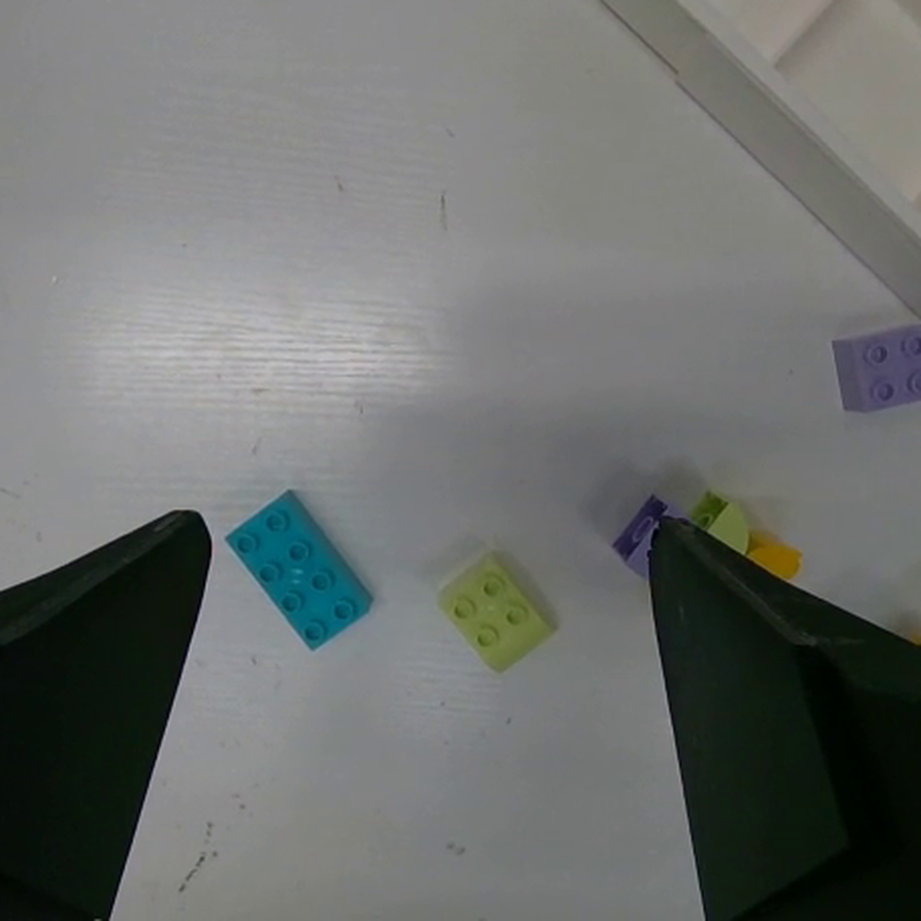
Operator: Switching this landscape shot to portrait by rotating it 90 degrees to the left, is the lime brick @ 484,603 below or above the purple lego @ 883,367?
Robot: Below.
Operator: To switch this shot from landscape to portrait, suppose you rotate it a quarter turn to the left, counterclockwise. Would the lime brick @ 484,603 then sit above or below the purple lego @ 883,367?
Robot: Below.
